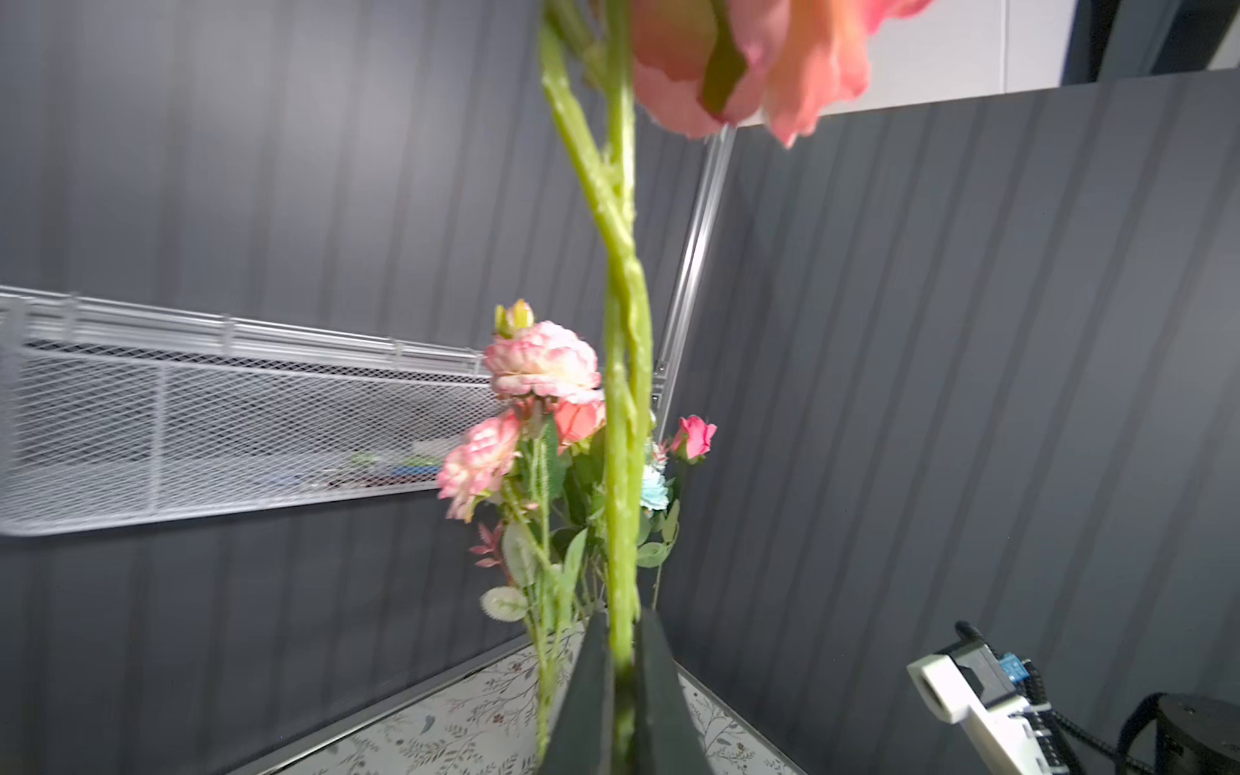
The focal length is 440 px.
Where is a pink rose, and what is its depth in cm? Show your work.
Position in the image: (544, 361)
Opposite edges: (542, 396), (547, 321)
Size in the image = sqrt((547 - 542)**2 + (396 - 321)**2) = 75 px
Actual size ~ 4.7 cm
Distance from the camera = focal length * actual size / size in the image = 440 * 4.7 / 75 = 27.6 cm
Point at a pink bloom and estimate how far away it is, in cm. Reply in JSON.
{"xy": [691, 445], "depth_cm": 55.9}
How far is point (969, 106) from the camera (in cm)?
59.2
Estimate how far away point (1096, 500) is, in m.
0.50
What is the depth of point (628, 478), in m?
0.07
